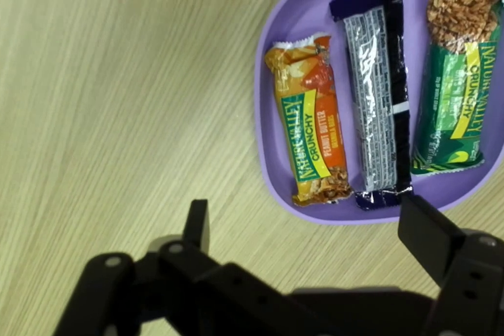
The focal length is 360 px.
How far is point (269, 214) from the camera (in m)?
0.31
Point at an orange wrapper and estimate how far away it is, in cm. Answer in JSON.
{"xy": [296, 60], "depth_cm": 24.2}
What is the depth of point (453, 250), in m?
0.12
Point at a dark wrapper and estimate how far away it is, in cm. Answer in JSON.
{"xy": [372, 17], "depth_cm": 23.2}
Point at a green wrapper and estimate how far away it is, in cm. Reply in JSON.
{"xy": [458, 72], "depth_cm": 24.3}
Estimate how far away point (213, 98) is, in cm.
27.0
